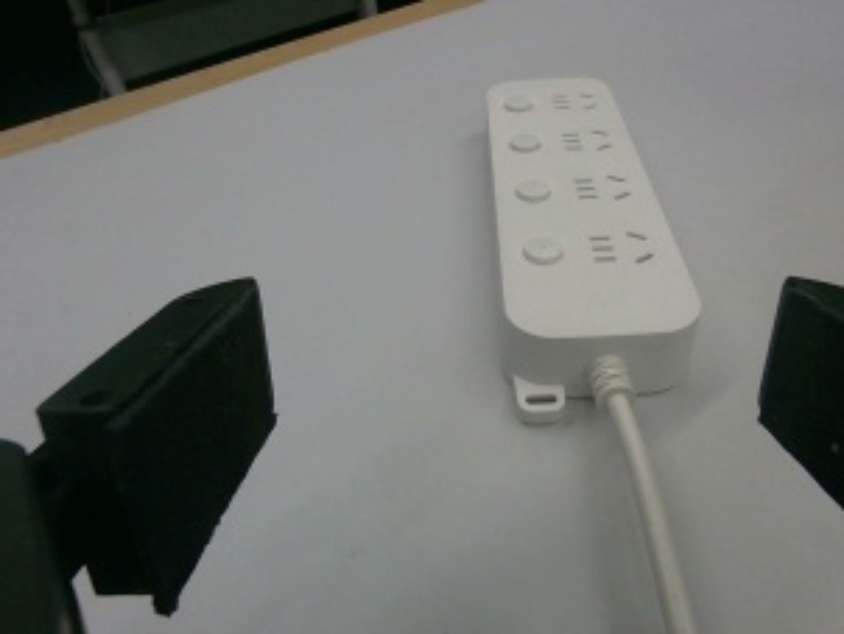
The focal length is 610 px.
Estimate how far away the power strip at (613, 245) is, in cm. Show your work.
Real size ≈ 6.6 cm
Edges: (502, 252), (674, 242)
Size in pixels = √((674 - 502)² + (252 - 242)²) = 172 px
Distance = focal length · real size / size in pixels = 610 · 6.6 / 172 = 23.4 cm
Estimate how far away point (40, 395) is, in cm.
23.6
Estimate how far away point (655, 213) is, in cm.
24.6
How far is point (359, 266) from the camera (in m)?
0.282
